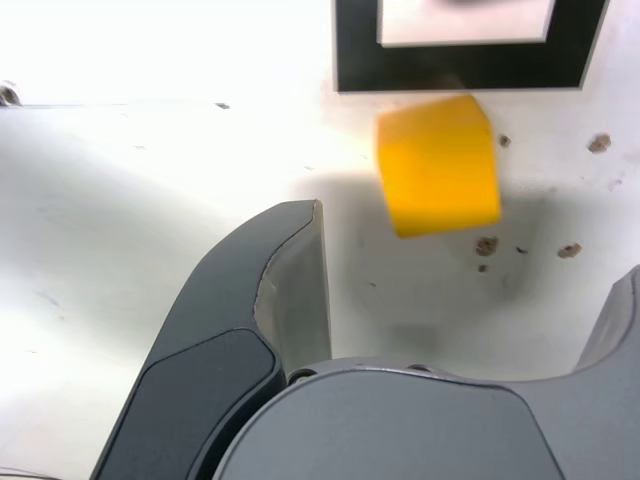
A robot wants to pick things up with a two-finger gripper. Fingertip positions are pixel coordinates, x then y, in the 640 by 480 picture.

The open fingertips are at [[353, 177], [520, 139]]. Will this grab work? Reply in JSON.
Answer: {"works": true}

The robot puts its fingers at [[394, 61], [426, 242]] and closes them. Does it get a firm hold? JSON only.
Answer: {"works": true}

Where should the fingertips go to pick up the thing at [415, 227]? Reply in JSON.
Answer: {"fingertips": [[361, 173], [510, 141]]}

